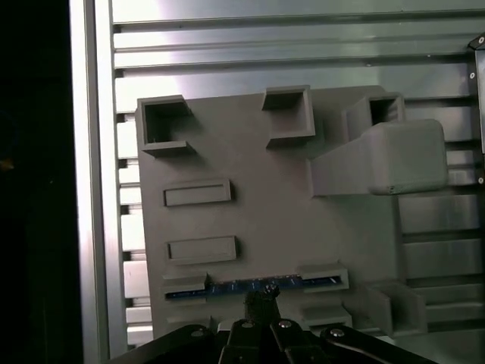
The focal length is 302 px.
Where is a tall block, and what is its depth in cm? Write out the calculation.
Pixel: (394, 159)
Opposite edges: (376, 125), (381, 194)
Size in the image = √((381 − 376)² + (194 − 125)²) = 69 px
Actual size ≈ 2.8 cm
Depth = focal length × actual size ÷ size in the image = 302 × 2.8 ÷ 69 = 12.3 cm
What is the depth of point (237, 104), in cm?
25.3
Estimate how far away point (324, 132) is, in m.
0.26
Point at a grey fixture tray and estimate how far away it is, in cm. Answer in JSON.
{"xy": [265, 174], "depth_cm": 25.3}
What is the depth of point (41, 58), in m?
1.06
